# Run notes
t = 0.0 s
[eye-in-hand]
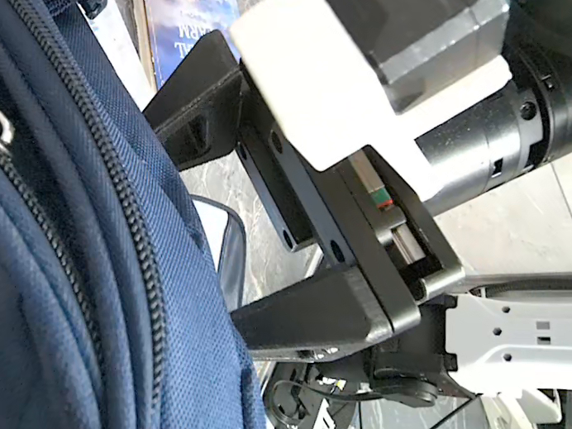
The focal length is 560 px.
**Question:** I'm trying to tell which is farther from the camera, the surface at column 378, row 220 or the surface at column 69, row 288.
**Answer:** the surface at column 378, row 220

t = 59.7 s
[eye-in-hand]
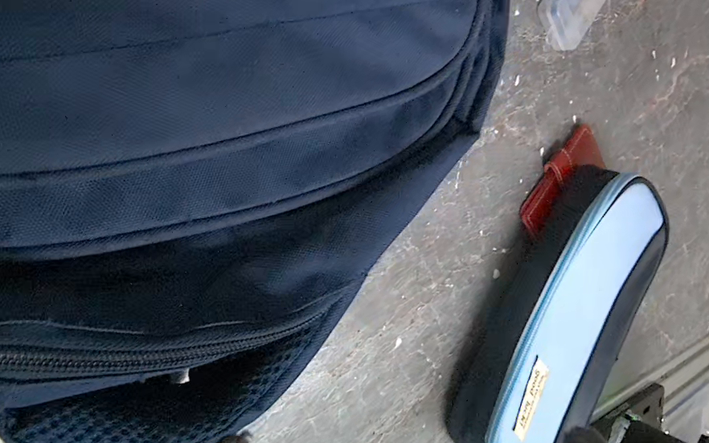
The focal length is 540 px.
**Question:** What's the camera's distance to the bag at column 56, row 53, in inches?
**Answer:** around 6.0 inches

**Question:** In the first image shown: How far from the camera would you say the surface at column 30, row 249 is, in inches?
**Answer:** around 3.1 inches

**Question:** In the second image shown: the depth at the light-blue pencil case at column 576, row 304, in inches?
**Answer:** around 15.3 inches

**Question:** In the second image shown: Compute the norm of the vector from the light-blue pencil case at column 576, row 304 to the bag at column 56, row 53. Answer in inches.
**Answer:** around 13.9 inches

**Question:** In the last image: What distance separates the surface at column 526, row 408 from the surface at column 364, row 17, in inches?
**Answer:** around 11.1 inches

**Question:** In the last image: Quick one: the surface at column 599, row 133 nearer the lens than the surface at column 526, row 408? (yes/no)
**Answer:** no

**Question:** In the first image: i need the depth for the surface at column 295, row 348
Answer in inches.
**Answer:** around 6.8 inches

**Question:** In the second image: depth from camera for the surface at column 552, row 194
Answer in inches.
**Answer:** around 16.1 inches

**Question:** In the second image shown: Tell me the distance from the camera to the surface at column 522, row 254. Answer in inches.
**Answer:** around 16.2 inches

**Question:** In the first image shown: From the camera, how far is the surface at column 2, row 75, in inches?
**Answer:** around 3.6 inches

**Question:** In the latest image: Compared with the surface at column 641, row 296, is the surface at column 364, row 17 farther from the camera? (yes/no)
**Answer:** no

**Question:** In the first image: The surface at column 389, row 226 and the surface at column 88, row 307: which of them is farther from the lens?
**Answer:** the surface at column 389, row 226

